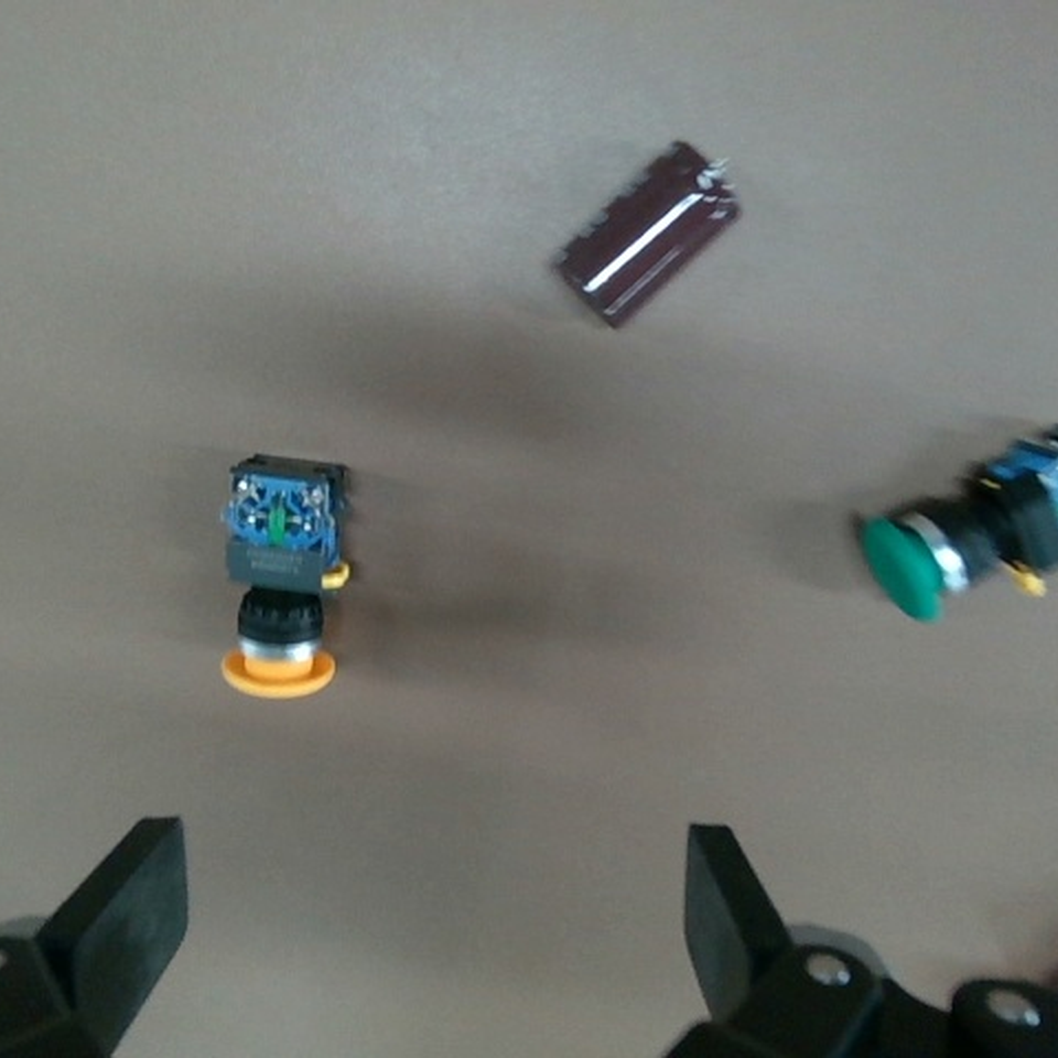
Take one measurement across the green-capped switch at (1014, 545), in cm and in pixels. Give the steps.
Physical size ≈ 4.7 cm
Opposite edges: (975, 466), (1038, 594)
Size in pixels = sqrt((1038 - 975)^2 + (594 - 466)^2) = 143 px
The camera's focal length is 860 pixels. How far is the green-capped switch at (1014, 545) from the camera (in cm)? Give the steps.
Depth = focal length * physical size / size in pixels = 860 * 4.7 / 143 = 28.3 cm
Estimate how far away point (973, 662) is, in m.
0.315
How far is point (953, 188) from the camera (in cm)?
26.4
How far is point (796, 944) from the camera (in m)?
0.111
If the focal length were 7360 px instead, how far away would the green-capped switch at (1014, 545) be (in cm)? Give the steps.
Depth = focal length * physical size / size in pixels = 7360 * 4.7 / 143 = 241.9 cm
